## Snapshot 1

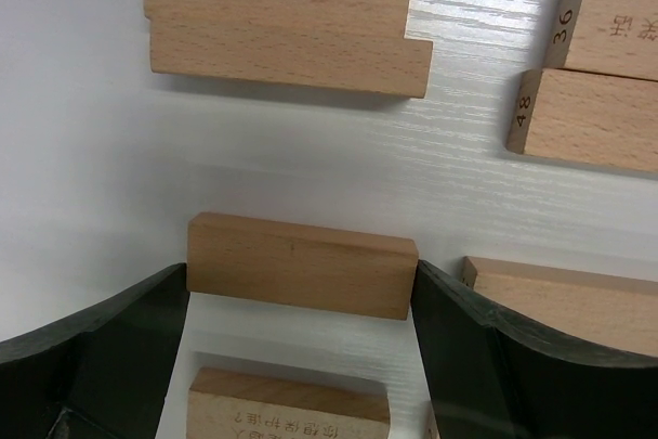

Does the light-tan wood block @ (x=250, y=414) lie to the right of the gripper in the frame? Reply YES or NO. NO
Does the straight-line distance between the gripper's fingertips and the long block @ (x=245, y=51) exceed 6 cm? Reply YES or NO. YES
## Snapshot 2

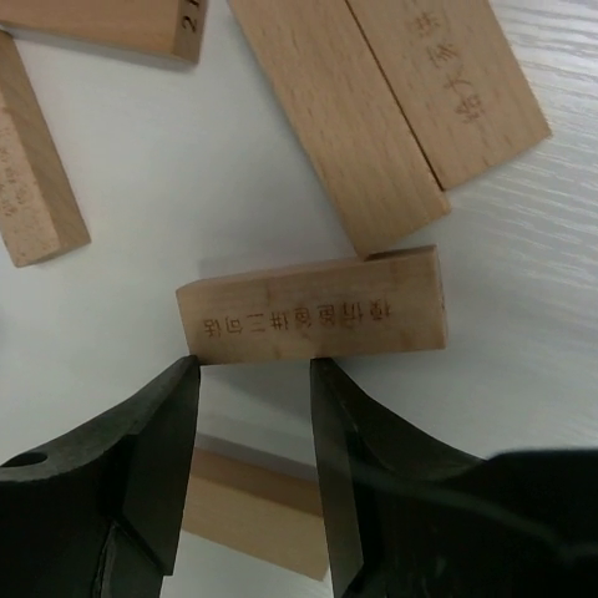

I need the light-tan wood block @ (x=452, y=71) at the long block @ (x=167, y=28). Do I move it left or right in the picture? left
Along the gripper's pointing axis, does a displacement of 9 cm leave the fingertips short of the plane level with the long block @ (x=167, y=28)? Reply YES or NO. NO
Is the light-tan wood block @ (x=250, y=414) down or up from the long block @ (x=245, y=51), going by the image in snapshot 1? down
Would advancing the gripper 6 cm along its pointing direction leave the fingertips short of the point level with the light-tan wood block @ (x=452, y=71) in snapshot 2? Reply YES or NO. NO
